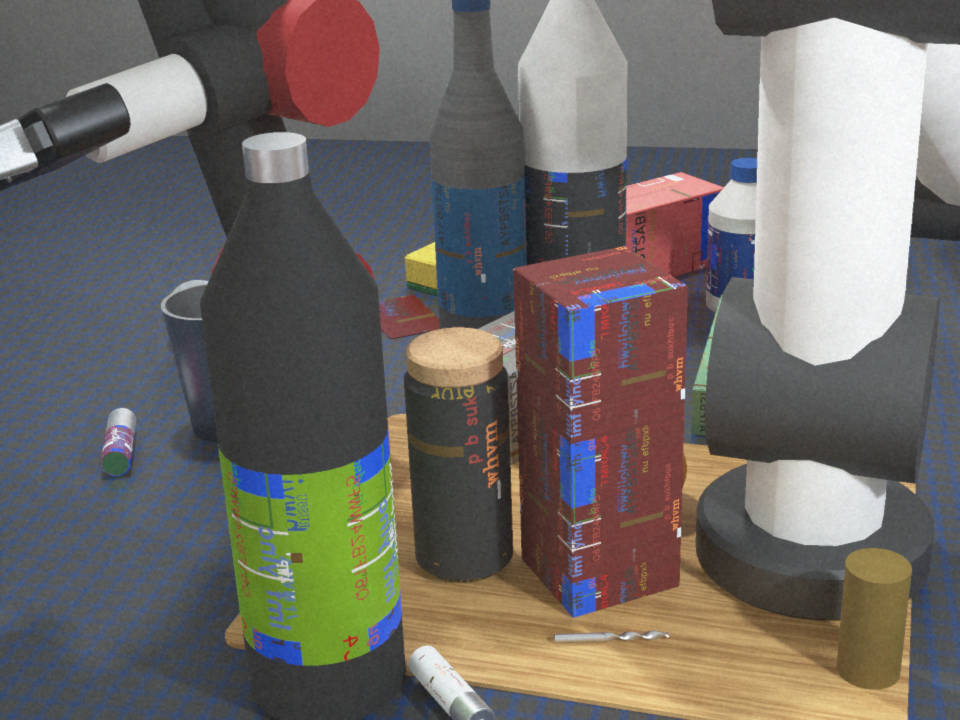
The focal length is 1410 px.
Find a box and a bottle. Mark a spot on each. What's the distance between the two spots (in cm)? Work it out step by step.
Box: at (600, 426), depth ≈ 79.2 cm
Bottle: at (304, 448), depth ≈ 68.7 cm
Difference in the image plane ≈ 15.3 cm
Depth difference = 79.2 - 68.7 = 10.5 cm
Total distance = sqrt(difference in the image plane^2 + depth difference^2) = sqrt(15.3^2 + 10.5^2) = 18.6 cm
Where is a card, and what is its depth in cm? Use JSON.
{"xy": [406, 317], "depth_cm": 126.6}
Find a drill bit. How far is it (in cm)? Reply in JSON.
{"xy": [606, 636], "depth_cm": 81.5}
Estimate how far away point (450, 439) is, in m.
0.828
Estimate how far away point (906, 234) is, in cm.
76.2
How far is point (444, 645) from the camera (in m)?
0.819
